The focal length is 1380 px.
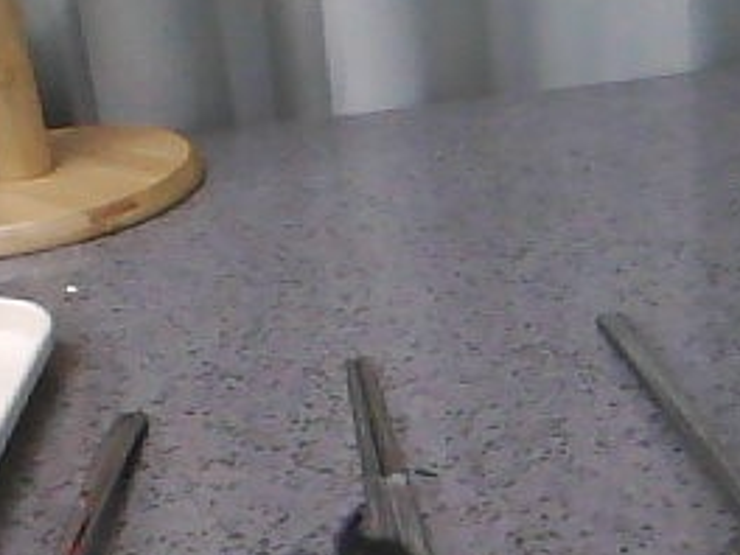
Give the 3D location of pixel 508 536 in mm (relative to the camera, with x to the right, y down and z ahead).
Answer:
(31, 58, 311)

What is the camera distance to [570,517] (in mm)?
316

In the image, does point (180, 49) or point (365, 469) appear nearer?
point (365, 469)

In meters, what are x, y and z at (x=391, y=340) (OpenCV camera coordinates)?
(0.006, 0.019, 0.415)

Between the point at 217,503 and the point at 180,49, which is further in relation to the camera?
the point at 180,49

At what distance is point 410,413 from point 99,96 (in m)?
0.351

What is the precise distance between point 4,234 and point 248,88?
0.607 feet

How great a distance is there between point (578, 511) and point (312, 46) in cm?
38.4

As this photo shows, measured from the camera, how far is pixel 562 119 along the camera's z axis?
2.030ft

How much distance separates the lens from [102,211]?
53.2 cm

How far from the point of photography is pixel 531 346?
0.403 metres

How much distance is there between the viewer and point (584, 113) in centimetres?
62.0

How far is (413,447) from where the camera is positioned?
1.160 ft

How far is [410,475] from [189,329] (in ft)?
0.410

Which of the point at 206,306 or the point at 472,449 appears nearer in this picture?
the point at 472,449

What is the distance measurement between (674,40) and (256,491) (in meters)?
0.399

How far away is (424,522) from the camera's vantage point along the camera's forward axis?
32.1 cm

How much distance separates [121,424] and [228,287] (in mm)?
100

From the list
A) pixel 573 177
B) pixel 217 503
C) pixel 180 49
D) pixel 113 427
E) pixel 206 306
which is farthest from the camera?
pixel 180 49

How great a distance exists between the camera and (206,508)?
33.6 centimetres

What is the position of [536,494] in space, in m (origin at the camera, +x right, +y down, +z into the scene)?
(0.039, 0.051, 0.326)

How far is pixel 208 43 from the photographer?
660 millimetres

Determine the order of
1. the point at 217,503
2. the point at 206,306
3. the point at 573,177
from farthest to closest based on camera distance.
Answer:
the point at 573,177, the point at 206,306, the point at 217,503
